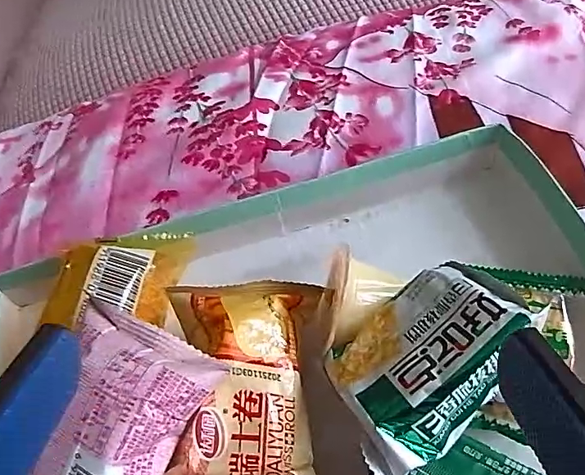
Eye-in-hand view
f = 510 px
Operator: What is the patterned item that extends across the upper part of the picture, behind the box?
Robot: A floral fabric
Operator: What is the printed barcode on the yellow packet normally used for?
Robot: It is normally scanned to identify a product, for example at a checkout.
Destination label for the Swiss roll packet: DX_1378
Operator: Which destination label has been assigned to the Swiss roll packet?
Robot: DX_1378
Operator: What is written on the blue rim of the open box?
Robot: The rim is green, with no visible writing.
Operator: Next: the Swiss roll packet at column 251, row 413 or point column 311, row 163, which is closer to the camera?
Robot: the Swiss roll packet at column 251, row 413
